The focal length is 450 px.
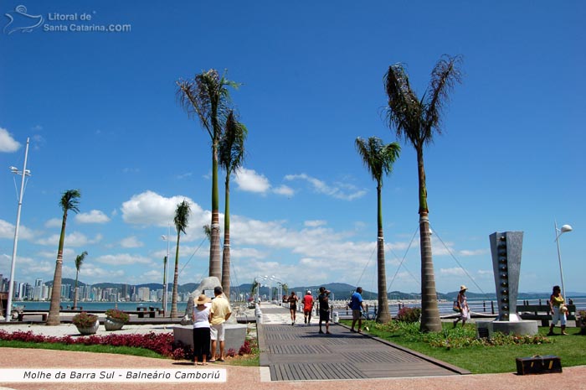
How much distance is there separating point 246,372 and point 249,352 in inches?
104

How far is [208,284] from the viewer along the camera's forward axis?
1332cm

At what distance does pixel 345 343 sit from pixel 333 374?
5.19 metres

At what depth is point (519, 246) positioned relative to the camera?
14055mm

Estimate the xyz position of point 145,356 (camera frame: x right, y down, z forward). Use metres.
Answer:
(-3.57, 3.90, 10.88)

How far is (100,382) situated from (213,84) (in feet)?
40.1

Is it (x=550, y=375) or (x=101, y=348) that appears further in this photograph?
(x=101, y=348)

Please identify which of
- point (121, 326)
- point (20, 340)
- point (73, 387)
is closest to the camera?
point (73, 387)

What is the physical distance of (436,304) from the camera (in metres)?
14.6

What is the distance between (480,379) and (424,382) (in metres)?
1.07

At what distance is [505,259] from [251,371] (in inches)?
364

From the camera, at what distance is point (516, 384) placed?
762 cm

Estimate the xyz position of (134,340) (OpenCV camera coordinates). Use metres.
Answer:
(-4.45, 4.06, 12.63)

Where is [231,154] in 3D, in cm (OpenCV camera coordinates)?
(-298, -195, 2184)

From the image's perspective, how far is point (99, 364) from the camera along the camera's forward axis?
959 cm

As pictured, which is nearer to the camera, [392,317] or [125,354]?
[125,354]

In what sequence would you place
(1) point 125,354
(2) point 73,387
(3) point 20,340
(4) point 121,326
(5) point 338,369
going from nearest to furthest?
1. (2) point 73,387
2. (5) point 338,369
3. (1) point 125,354
4. (3) point 20,340
5. (4) point 121,326

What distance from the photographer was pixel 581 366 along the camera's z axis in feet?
29.6

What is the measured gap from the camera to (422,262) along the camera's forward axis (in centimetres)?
1548

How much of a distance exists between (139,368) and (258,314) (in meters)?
14.9

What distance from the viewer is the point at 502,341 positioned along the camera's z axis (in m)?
12.3

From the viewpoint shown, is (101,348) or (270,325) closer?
(101,348)

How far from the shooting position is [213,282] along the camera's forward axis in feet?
44.3
